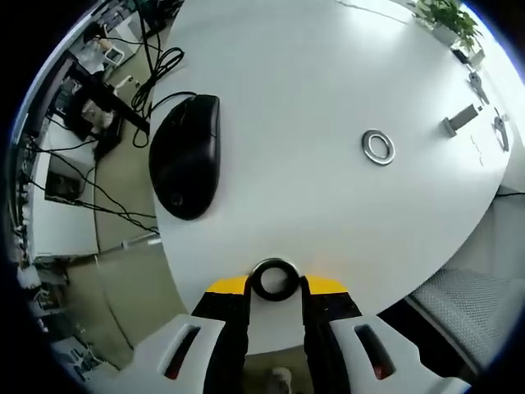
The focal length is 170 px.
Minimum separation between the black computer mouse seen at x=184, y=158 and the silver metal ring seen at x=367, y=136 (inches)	5.0
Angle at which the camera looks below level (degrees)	80
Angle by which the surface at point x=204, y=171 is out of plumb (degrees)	69
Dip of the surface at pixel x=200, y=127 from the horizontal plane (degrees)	6
